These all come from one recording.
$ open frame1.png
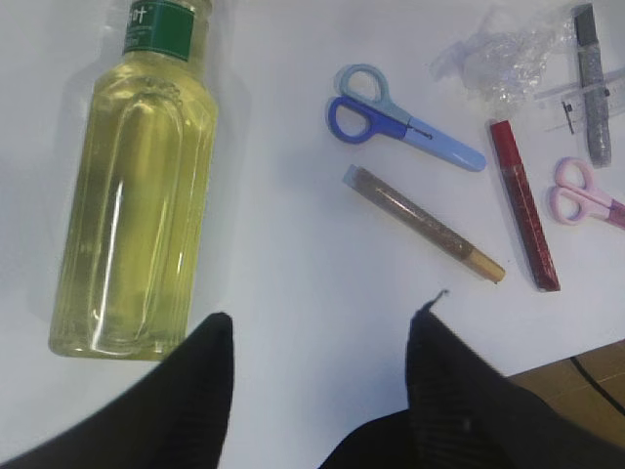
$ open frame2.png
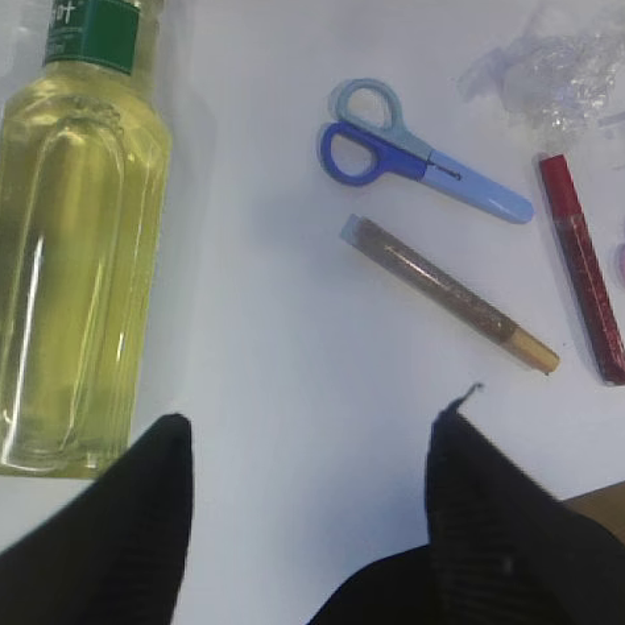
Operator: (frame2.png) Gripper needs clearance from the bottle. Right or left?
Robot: right
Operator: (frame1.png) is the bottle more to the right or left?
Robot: left
